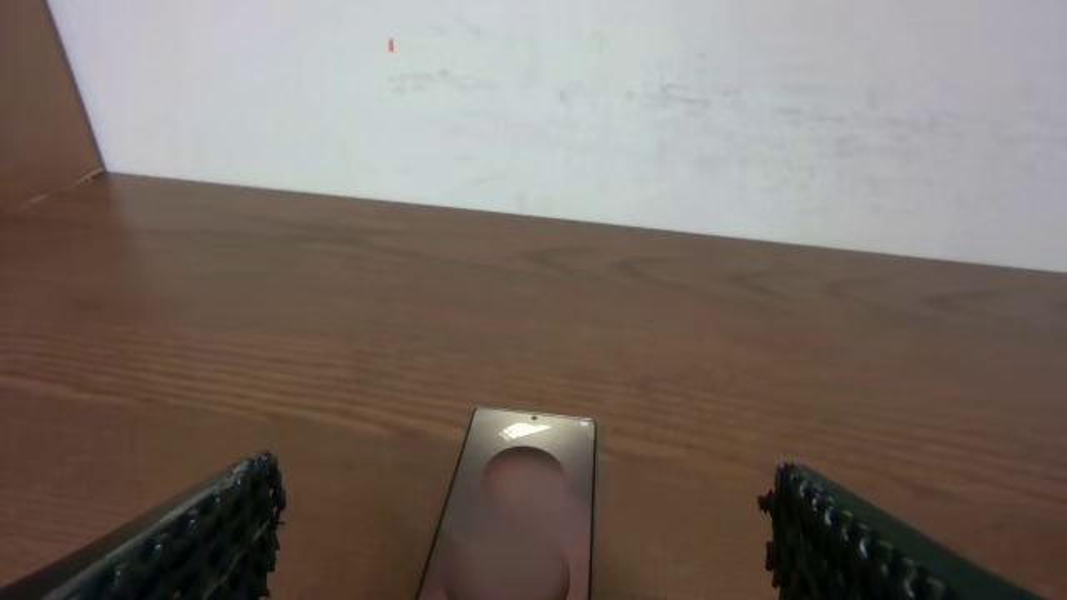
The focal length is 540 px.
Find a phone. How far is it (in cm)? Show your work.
Location: (512, 539)
Endpoints: (446, 503), (592, 509)
Size in pixels = sqrt((592 - 446)**2 + (509 - 503)**2) = 146 px
True size ~ 7.8 cm
Depth = focal length * true size / size in pixels = 540 * 7.8 / 146 = 28.8 cm
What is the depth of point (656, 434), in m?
0.343
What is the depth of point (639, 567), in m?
0.265
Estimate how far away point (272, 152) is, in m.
0.596
